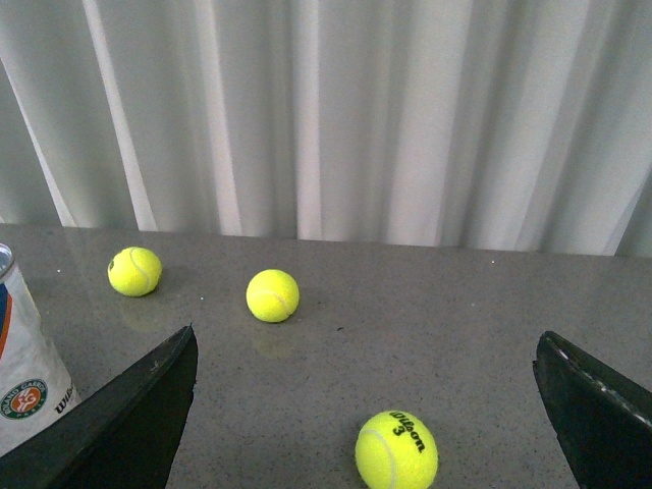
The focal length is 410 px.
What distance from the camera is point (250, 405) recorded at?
1.376ft

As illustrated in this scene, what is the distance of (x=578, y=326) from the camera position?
21.24 inches

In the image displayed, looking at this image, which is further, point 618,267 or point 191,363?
point 618,267

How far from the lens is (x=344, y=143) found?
25.34 inches

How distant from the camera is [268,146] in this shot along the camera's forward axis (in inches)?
26.32

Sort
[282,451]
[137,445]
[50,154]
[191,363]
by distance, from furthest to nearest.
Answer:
1. [50,154]
2. [282,451]
3. [191,363]
4. [137,445]

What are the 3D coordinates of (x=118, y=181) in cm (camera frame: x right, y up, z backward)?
(-38.0, 12.4, -73.8)

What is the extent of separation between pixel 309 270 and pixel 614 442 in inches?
22.64

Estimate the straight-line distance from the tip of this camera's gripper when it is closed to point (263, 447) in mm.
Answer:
330

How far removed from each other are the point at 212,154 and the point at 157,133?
95mm

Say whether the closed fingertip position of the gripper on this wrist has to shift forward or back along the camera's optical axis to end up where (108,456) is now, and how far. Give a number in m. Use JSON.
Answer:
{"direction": "back", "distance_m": 0.034}

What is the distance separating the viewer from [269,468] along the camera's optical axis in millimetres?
362

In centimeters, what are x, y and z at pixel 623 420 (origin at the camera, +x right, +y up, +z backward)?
(5.4, -3.1, -7.3)

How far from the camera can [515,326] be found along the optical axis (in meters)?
0.537

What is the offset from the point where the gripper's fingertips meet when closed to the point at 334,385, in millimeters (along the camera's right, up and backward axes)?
(1, -127, -343)

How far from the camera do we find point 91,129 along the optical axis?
686 millimetres

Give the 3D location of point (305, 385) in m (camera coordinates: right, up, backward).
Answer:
(-0.023, -0.149, -0.443)

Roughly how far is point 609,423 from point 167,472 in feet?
0.293

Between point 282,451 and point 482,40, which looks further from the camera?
point 482,40

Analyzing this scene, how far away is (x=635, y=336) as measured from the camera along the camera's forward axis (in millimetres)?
525

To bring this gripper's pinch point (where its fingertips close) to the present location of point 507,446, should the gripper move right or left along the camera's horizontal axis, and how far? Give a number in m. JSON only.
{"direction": "right", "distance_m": 0.165}

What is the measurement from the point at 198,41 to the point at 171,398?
611mm

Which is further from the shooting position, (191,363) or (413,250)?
(413,250)

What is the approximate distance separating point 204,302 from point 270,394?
194mm

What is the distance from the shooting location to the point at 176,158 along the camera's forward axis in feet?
2.310

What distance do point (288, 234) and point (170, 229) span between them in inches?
8.75

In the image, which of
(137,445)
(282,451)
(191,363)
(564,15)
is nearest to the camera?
(137,445)
